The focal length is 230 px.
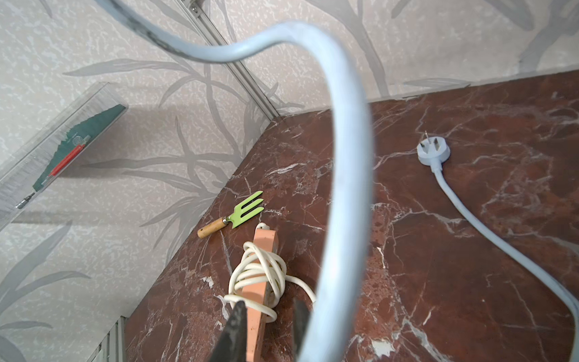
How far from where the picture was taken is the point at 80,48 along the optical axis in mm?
475

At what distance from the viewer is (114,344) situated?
0.526 meters

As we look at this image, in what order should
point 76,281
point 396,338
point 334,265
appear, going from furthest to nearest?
point 76,281 → point 396,338 → point 334,265

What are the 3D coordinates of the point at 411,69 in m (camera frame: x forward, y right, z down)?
(0.443, 0.223, -0.192)

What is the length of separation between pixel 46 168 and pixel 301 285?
51.6cm

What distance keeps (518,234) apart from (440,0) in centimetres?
30.8

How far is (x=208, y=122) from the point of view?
2.223ft

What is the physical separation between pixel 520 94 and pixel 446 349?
1.011 ft

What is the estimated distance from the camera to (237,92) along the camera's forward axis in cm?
72.2

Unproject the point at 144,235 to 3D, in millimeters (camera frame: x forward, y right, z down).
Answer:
(601, -408, 142)

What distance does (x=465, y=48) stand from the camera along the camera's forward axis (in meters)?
0.377

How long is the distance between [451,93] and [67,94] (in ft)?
2.516

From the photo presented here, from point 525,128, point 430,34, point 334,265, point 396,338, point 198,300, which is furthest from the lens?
point 198,300

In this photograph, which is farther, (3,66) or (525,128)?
(3,66)

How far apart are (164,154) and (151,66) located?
217 millimetres

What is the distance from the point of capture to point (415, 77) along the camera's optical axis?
1.477 feet

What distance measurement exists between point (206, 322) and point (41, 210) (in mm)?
452

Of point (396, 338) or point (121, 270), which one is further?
point (121, 270)

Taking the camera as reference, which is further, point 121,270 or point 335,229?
point 121,270

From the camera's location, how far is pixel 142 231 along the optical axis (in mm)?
597

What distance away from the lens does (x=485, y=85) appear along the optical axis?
0.361 m

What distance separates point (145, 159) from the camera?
0.583m

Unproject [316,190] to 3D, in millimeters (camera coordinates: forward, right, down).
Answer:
(437, 49, 17)
